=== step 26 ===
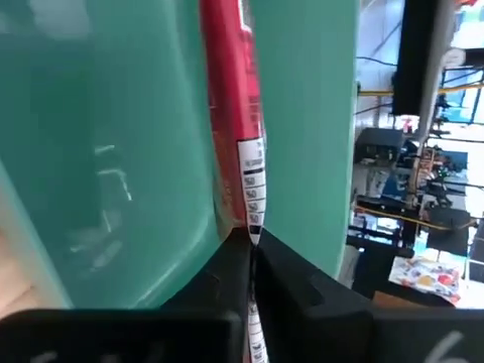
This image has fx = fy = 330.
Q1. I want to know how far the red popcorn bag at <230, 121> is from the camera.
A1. 9.0 cm.

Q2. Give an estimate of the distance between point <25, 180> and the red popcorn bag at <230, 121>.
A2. 12.7 cm.

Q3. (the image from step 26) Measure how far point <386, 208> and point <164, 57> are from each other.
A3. 421.4 cm.

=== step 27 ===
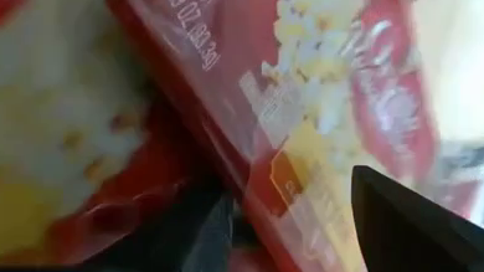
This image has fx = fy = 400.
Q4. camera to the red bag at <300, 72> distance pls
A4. 9.7 cm.

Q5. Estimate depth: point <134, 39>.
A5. 7.4 cm.

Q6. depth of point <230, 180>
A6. 9.2 cm.

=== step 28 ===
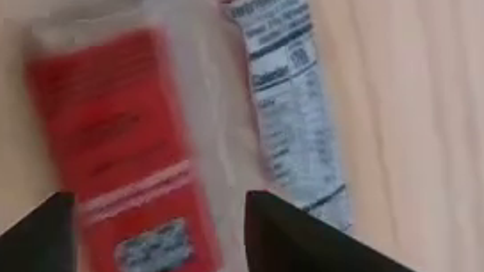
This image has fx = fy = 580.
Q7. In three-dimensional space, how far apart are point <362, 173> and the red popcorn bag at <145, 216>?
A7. 11.4 cm.

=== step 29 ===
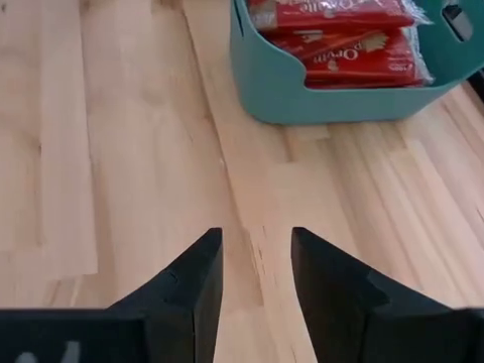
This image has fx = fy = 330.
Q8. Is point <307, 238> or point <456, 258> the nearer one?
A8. Point <307, 238>.

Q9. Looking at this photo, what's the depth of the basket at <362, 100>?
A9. 35.6 cm.

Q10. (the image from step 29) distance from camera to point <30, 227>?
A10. 28.7 cm.

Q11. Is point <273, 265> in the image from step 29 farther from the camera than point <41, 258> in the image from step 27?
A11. Yes.

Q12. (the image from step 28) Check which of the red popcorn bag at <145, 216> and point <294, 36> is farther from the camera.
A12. Point <294, 36>.

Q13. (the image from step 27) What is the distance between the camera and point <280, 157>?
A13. 9.9 cm.

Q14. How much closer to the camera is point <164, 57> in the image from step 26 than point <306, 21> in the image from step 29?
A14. 9.7 cm.

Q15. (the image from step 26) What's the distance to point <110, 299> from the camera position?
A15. 21.8 cm.

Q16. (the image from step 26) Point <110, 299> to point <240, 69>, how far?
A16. 19.3 cm.

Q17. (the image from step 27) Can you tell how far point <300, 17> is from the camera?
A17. 9.3 cm.

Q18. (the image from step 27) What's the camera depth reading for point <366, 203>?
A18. 9.4 cm.

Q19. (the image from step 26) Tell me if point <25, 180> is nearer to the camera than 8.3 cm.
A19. No.

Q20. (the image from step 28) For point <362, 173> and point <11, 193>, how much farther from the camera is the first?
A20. 9.9 cm.

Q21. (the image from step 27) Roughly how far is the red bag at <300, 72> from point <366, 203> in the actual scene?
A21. 3.5 cm.

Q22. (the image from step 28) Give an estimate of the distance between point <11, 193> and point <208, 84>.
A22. 6.9 cm.

